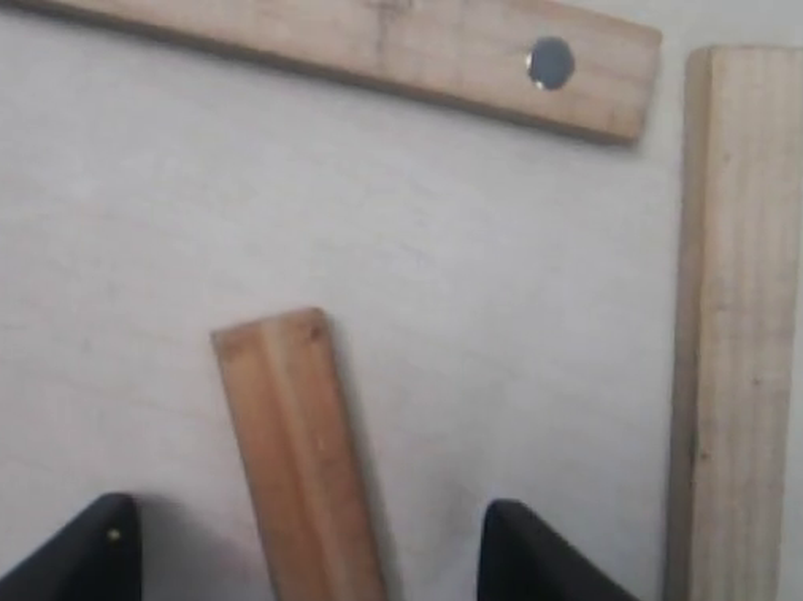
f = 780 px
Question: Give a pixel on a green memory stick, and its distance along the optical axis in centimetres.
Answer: Green memory stick not visible.

